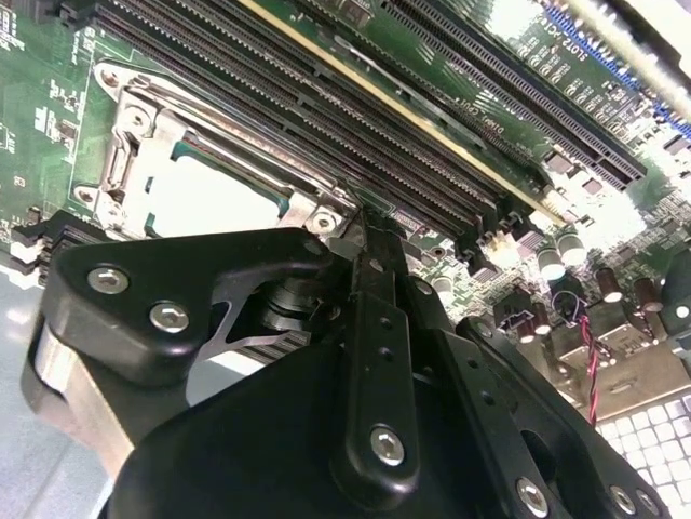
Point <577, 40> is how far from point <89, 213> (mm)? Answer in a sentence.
The Euclidean distance from point <89, 213> to point <577, 40> measures 181 mm.
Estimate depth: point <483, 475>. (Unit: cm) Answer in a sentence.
Measured from the camera, point <483, 475> is 6.6 cm away.
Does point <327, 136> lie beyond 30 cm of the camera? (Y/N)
N
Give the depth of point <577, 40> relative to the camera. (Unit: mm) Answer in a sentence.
From the lens, point <577, 40> is about 108 mm away.
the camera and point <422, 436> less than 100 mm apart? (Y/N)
Y
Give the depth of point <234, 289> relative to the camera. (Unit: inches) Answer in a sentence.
Point <234, 289> lies at roughly 3.5 in from the camera.
